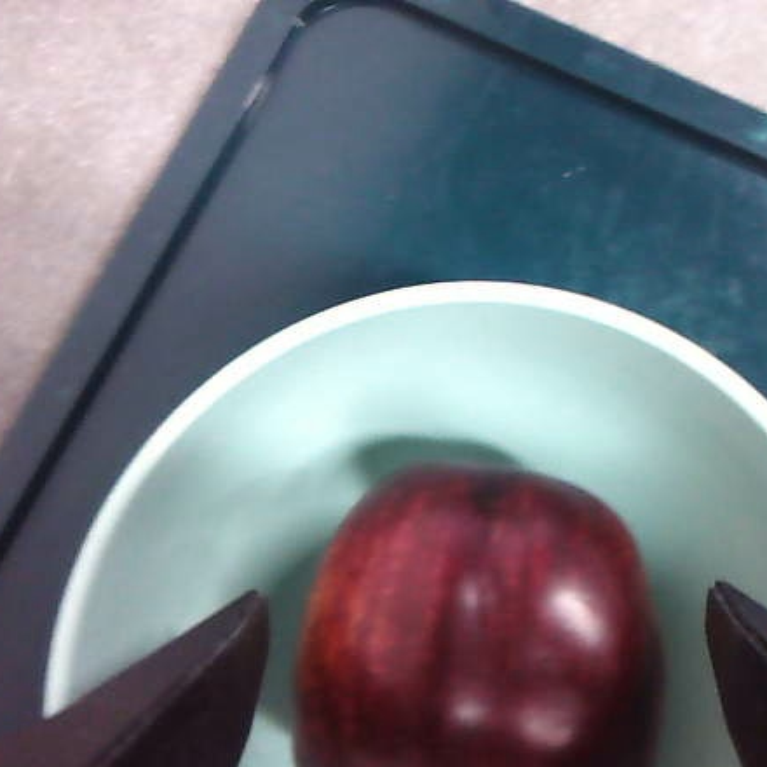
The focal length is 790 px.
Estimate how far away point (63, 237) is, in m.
0.19
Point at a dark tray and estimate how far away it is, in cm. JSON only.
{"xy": [494, 173], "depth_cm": 19.6}
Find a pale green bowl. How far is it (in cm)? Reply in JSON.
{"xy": [703, 434], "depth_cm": 14.2}
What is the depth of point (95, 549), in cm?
12.3
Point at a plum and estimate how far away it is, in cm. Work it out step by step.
Pixel: (480, 654)
Endpoints: (298, 651), (659, 651)
Size in pixels = 659 − 298 = 361 px
True size ≈ 5.9 cm
Distance = focal length × true size ÷ size in pixels = 790 × 5.9 ÷ 361 = 12.9 cm
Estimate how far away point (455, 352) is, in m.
0.15
